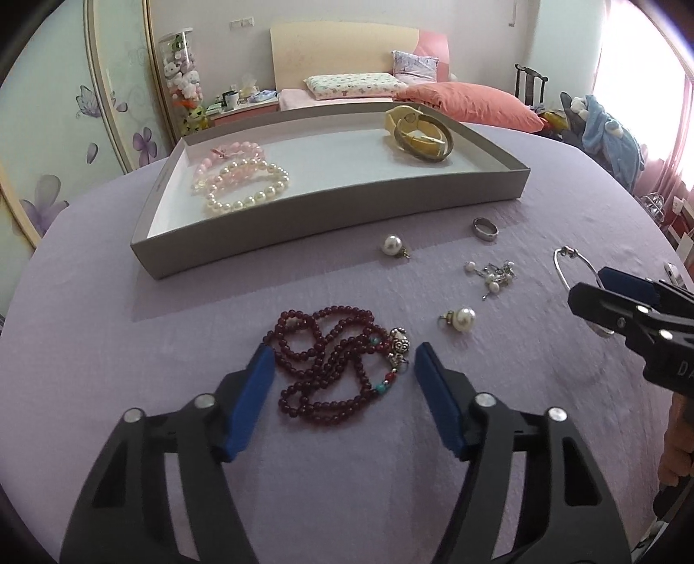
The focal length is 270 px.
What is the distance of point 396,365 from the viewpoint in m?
0.119

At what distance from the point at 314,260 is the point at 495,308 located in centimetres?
11.4

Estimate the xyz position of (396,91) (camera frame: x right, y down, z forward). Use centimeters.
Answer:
(33.9, -128.3, 142.5)

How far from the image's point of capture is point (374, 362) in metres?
0.123

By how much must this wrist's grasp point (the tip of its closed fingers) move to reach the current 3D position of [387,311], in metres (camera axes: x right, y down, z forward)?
(0.022, -0.020, 0.010)

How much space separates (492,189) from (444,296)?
4.62 inches

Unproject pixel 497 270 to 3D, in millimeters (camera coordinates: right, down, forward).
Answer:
(101, -8, 157)

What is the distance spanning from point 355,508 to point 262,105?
1913mm

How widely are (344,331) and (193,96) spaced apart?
204.0cm

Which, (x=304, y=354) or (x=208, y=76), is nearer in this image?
(x=304, y=354)

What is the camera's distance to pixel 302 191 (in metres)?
0.207

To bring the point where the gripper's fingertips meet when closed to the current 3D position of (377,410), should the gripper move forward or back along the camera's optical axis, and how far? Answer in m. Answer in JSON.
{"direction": "back", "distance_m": 0.022}

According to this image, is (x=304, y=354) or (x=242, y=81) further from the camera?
(x=242, y=81)

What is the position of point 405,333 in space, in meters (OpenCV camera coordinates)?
(0.030, 0.025, 0.132)

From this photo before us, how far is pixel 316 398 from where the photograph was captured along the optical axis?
112mm

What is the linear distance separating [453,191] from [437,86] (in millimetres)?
1258

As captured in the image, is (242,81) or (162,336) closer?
(162,336)

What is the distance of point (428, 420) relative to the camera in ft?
0.343

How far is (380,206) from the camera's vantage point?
6.72 inches

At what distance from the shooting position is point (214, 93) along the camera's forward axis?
4.705ft

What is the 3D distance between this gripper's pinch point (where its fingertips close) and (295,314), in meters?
0.033

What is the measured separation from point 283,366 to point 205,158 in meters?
0.269

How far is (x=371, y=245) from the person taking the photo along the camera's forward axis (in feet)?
0.556

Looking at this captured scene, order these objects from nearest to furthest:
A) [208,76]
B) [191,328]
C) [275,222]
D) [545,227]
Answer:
1. [191,328]
2. [275,222]
3. [545,227]
4. [208,76]

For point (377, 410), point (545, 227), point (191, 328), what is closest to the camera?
point (377, 410)

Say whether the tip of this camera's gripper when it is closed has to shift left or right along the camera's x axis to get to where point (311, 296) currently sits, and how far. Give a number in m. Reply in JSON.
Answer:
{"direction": "left", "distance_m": 0.019}

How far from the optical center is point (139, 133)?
40.33 inches
